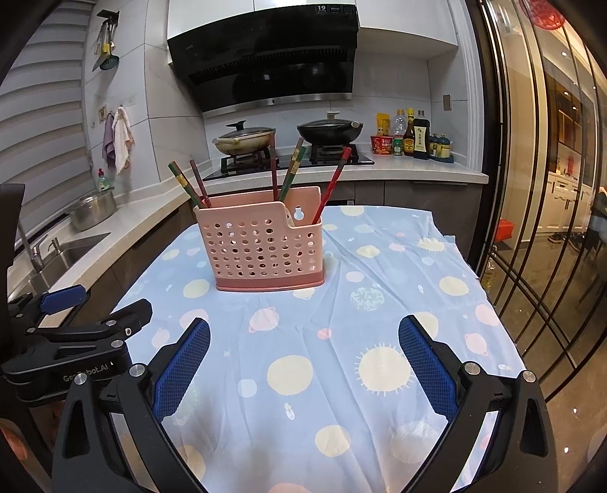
Query: How far is the spot at [223, 446] from where the picture was taken in cm? Format: JSON
Result: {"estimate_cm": 16.3}
Query: Estimate, in the real 3D scene, the distance from the spot at [159, 430] to the spot at [223, 446]. (in cm) Format: JSON
Result: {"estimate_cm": 18.8}
Query: Please tell me the depth of the spot at [299, 432] as seen from the camera. (in cm) Format: JSON
Result: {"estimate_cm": 18.0}
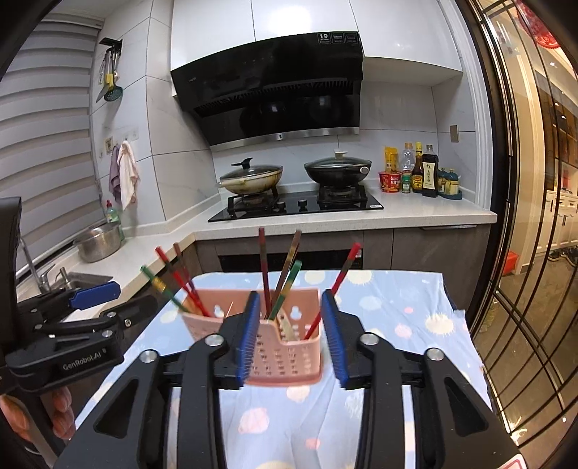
Query: How far is the spot at [410, 320] from where the picture was taken in cm? Format: JSON
Result: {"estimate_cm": 37.7}
Query: Estimate, in the real 3D scene, the distance from the spot at [181, 75] to the spot at [466, 174]. (in cm) Format: JSON
Result: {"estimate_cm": 148.7}
Query: Please tell me the depth of the spot at [407, 222] as seen from the camera. (in cm) Format: JSON
Result: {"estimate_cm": 73.7}
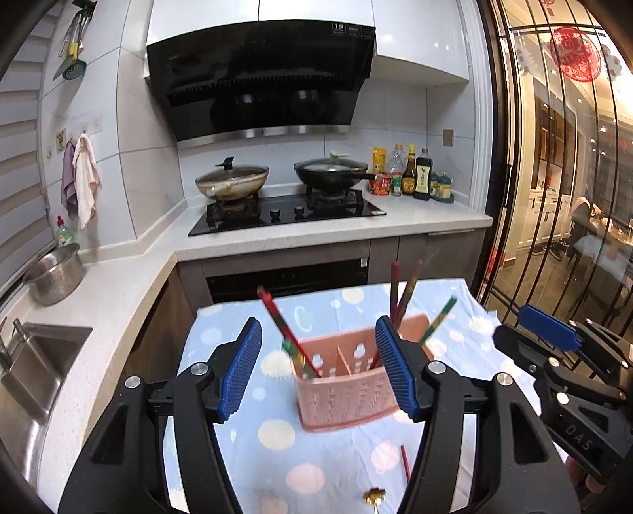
Query: How far is the spot at [411, 72] from where the picture was taken in cm? Format: JSON
Result: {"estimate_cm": 85.9}
Query: Estimate, in the real 3D scene, the distance from the spot at [264, 132] to the spot at [174, 72]. (in cm) Format: JSON
Result: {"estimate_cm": 55.1}
Query: Please tell me the depth of the spot at [174, 72] as seen from the camera. (in cm) Format: JSON
Result: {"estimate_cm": 60.1}
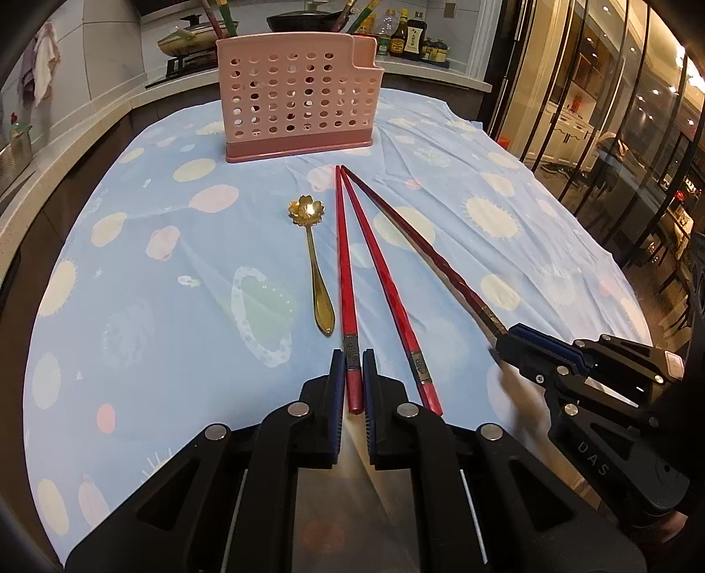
Query: How far is the spot at [140, 182] from where the picture was taken in cm? Format: JSON
Result: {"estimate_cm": 23.3}
Query: Estimate, in the real 3D scene, the distance from the spot at [380, 54] to the spot at [370, 226]. (in cm) Format: JSON
Result: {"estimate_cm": 123.0}
Query: Please tell me the depth of the spot at [380, 54] as seen from the camera. (in cm) Format: JSON
Result: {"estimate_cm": 90.1}
